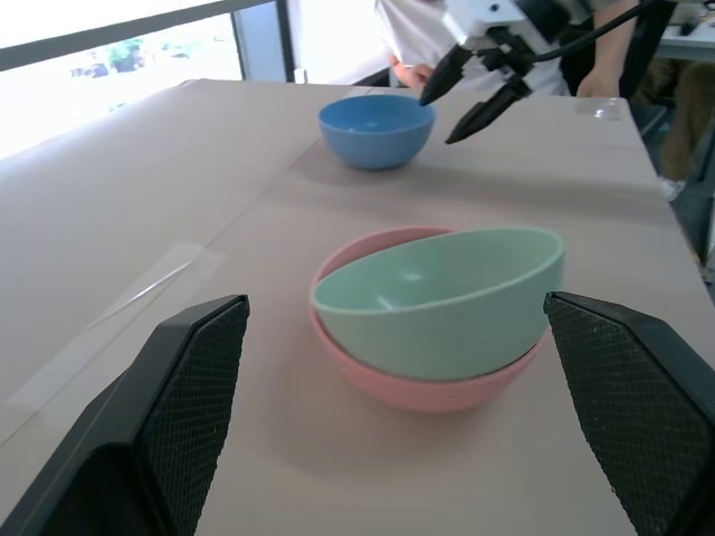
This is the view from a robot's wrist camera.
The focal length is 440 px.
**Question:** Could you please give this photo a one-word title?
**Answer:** Bowls

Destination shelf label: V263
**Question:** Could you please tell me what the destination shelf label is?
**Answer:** The destination shelf label is V263.

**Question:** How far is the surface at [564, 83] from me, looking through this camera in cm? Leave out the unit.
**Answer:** 94.6

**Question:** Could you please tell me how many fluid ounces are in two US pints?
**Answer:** There are 32 US fluid ounces in two US pints.

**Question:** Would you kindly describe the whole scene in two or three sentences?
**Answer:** A pale green bowl sits tilted inside a pink bowl on a light-coloured table, between two dark gripper fingers. Further back there is a blue bowl with another robot gripper beside it. A person in a white top is partly visible behind the table, and bright light comes in from the upper left.

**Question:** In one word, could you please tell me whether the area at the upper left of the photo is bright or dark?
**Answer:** Bright

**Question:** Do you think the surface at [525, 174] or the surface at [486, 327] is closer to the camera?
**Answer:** surface at [486, 327]

